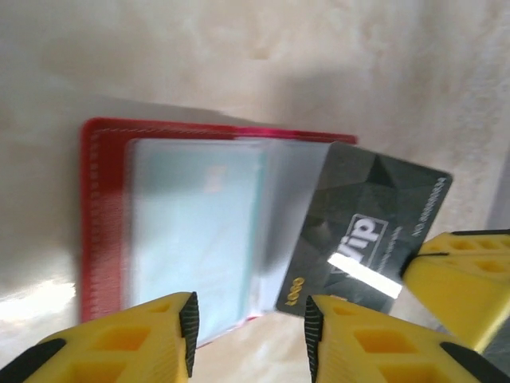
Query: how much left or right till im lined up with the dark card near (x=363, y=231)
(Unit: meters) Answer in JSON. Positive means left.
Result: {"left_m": -0.049}
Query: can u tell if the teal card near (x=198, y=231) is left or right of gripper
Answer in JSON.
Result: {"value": "left"}
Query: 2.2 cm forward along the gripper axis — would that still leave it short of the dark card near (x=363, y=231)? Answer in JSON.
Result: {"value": true}
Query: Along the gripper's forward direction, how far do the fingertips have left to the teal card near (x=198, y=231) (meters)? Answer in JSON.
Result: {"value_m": 0.037}
